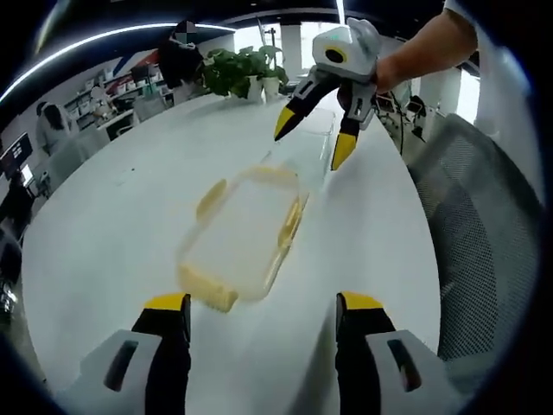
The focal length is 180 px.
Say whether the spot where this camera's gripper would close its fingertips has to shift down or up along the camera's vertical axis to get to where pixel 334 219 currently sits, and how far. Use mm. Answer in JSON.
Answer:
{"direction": "up", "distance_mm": 39}

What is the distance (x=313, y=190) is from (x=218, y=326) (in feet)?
0.684

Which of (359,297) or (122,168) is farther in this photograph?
(122,168)

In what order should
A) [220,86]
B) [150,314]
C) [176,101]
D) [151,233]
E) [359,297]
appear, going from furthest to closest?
1. [176,101]
2. [220,86]
3. [151,233]
4. [359,297]
5. [150,314]

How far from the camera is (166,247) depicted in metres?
0.194

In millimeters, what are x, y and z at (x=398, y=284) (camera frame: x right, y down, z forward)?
(133, 79, 148)

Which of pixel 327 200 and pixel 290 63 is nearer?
pixel 327 200

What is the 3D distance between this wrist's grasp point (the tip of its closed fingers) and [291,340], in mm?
62

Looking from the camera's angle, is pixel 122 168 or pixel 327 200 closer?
pixel 327 200

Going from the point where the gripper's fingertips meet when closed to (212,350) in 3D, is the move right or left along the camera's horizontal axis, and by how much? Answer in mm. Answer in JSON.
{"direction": "left", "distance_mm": 49}

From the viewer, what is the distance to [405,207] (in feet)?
0.742

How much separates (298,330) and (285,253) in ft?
0.264

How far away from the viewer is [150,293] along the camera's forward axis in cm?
15.1

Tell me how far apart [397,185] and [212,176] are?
0.322 m

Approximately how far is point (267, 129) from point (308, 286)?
15.71 inches

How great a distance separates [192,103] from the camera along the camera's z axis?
93.3cm

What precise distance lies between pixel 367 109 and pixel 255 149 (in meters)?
0.233

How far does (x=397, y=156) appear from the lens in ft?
1.127

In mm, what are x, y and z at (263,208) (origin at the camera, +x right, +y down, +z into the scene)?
(-11, -1, 233)

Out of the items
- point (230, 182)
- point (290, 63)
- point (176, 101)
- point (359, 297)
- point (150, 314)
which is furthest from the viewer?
point (290, 63)

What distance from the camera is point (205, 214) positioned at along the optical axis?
0.230m

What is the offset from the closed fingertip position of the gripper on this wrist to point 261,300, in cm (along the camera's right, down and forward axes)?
(-0.8, 3.2, 2.7)

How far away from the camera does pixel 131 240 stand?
0.201 metres

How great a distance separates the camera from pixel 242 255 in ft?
0.610

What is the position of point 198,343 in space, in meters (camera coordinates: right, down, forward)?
(-0.066, 0.118, 0.120)

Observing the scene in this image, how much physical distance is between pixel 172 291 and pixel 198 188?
0.167 m

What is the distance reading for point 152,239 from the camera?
203mm
